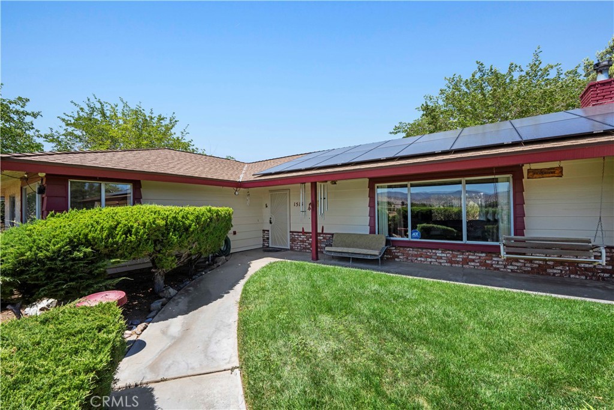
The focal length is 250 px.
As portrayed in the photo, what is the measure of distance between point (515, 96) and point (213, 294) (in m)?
21.2

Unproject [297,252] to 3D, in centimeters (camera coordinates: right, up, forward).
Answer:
(-37, -179, 946)

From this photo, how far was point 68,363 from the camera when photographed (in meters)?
1.65

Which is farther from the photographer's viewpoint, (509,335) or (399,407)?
(509,335)

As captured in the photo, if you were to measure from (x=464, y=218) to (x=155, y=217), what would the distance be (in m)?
7.27

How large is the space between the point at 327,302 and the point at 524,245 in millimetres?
4503

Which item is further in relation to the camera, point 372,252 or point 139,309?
point 372,252

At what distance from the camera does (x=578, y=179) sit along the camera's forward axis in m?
5.41

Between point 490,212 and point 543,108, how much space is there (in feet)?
51.3

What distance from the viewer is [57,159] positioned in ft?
17.1

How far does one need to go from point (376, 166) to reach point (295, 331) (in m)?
4.35

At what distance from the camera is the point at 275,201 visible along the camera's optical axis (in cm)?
1053

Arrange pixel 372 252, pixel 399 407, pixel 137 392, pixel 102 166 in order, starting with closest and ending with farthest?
pixel 399 407 < pixel 137 392 < pixel 102 166 < pixel 372 252

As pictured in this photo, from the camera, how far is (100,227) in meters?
4.14

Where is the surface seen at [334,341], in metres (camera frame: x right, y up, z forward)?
(0.34, -1.73, 3.15)

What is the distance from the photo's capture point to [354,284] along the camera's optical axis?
197 inches

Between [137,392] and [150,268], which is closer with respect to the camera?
[137,392]

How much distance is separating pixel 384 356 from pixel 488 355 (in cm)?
114

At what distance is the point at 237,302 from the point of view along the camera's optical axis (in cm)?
472

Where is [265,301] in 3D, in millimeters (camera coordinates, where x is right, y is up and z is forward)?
(-735, -1716, 4469)

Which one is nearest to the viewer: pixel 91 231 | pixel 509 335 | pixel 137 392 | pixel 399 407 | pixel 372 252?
pixel 399 407

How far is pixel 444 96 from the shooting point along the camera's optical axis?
2059 cm

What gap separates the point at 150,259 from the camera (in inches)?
199
